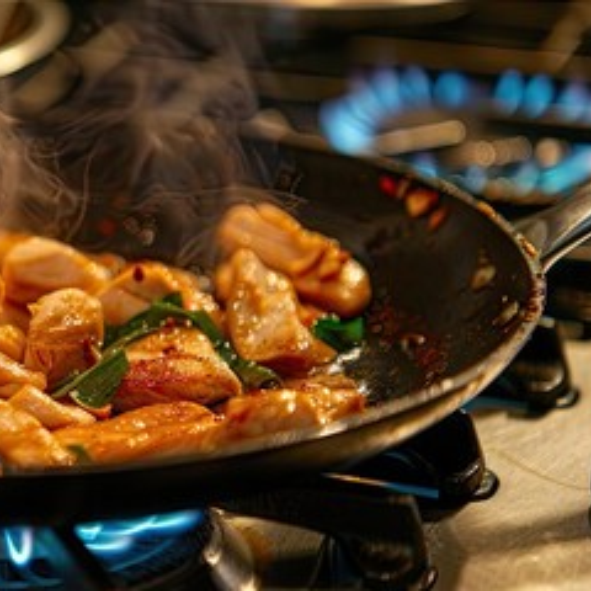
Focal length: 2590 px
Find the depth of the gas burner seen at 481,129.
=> Its depth is about 88.9 centimetres.
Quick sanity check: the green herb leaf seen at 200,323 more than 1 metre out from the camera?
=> No.
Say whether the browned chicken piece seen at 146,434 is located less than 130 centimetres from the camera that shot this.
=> Yes.
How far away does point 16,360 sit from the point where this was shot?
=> Roughly 69.3 centimetres from the viewpoint.
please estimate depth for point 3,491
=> That's 57.0 centimetres.
